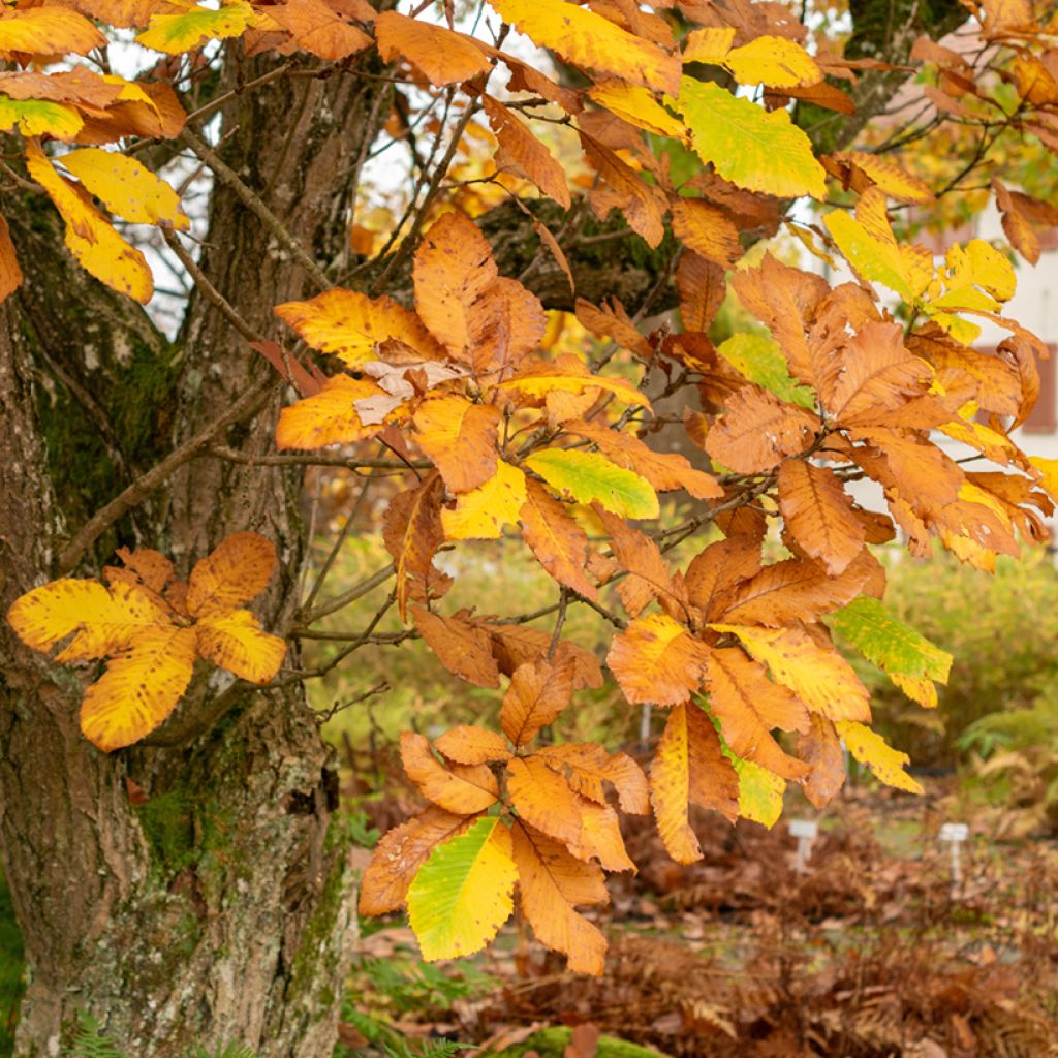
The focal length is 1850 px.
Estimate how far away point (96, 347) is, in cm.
274.4
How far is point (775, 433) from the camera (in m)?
1.65
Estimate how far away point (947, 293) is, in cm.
194.9
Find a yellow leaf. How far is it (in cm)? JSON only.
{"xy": [689, 779], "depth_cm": 163.4}
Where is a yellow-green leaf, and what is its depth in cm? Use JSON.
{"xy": [750, 142], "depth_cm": 173.6}
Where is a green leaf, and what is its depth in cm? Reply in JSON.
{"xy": [464, 892], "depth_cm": 152.4}
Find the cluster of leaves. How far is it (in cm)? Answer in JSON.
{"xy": [153, 631], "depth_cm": 199.4}
